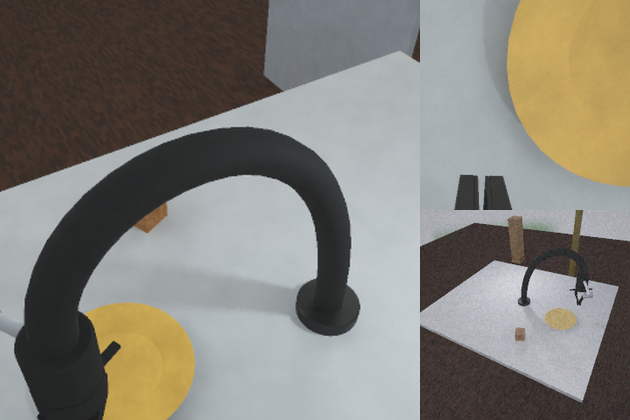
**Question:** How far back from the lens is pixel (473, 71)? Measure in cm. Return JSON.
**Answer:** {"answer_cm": 21.8}

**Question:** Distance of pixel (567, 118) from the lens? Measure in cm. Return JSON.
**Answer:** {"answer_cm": 23.1}

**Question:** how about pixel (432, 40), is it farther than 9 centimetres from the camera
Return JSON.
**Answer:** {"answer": true}

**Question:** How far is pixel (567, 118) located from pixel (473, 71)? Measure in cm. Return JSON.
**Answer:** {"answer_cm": 7.4}

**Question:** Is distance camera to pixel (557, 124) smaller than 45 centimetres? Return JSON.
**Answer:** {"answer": true}

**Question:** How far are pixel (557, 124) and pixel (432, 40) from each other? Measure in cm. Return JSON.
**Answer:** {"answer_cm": 10.5}

